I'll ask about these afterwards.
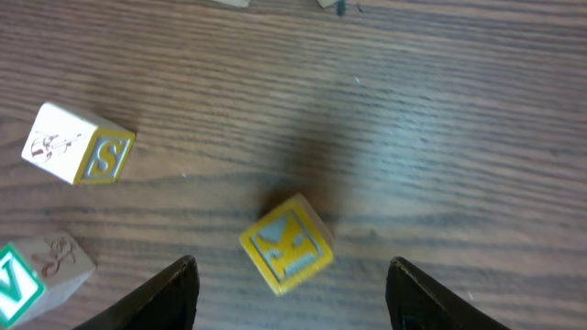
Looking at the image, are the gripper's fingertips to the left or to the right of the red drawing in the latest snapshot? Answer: right
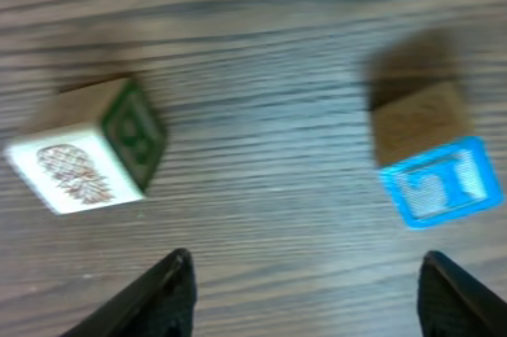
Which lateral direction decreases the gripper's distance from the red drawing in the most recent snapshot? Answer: left
